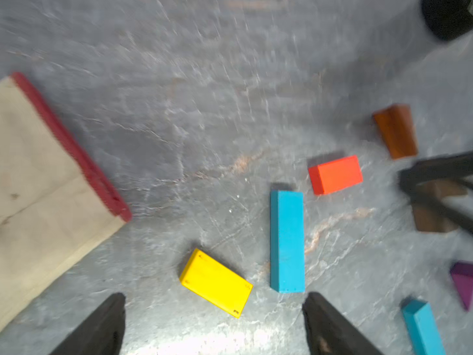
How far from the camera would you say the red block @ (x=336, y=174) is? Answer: 239 mm
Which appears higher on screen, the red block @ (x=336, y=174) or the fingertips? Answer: The red block @ (x=336, y=174)
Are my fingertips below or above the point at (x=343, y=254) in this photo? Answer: Below
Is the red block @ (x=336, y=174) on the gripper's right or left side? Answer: Right
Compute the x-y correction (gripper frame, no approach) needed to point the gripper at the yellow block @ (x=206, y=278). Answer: Left: 3 mm; down: 63 mm
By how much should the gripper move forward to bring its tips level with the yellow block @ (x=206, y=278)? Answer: 67 mm
